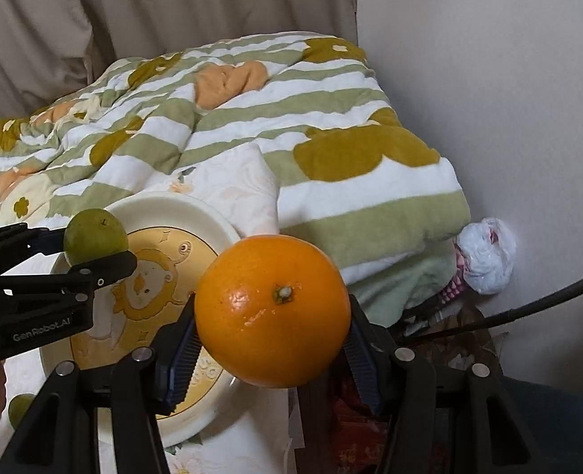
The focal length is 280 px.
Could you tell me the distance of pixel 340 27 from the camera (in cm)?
91.9

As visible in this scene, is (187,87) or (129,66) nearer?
(187,87)

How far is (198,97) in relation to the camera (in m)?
0.61

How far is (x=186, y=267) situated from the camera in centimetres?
20.2

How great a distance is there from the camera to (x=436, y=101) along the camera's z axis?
595 mm

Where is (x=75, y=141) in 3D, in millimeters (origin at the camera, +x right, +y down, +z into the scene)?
(-661, -295, 615)

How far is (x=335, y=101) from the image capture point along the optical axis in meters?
0.57

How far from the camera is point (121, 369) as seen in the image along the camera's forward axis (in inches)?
2.38

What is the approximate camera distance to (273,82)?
2.101ft

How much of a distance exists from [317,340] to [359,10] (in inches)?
46.75

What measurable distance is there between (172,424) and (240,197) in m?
0.18

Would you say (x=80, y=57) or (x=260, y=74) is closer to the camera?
(x=260, y=74)

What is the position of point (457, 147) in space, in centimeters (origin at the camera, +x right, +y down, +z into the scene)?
(42.0, -21.9, 57.3)

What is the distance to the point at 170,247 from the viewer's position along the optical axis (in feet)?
0.69

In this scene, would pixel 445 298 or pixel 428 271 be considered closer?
pixel 428 271

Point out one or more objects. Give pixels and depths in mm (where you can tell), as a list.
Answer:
- wall (494,60)
- white bag (487,257): 454 mm

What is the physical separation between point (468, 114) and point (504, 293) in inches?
16.01

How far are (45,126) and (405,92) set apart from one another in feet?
4.19
